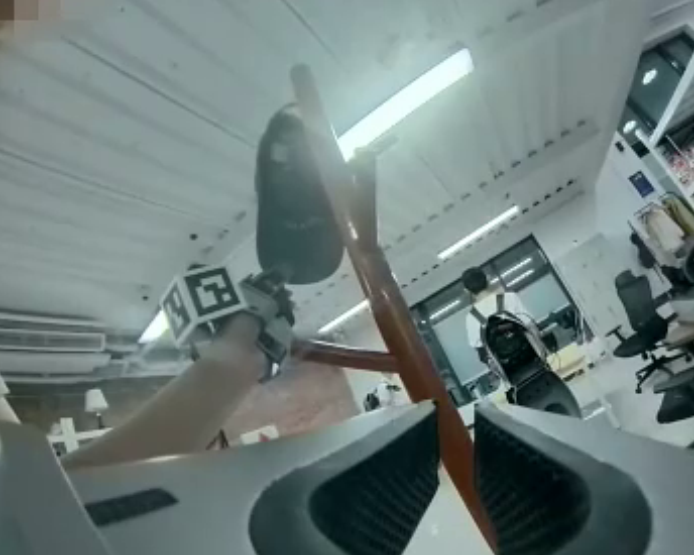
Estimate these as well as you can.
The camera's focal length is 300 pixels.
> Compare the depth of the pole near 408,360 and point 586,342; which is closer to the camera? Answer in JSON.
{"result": "pole near 408,360"}
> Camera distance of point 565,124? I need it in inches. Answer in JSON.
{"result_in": 95.9}
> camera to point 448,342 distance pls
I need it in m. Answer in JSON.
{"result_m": 5.276}
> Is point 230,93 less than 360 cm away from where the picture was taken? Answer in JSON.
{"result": true}
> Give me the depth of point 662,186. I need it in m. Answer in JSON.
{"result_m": 3.130}
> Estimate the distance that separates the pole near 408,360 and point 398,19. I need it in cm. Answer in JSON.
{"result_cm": 179.4}
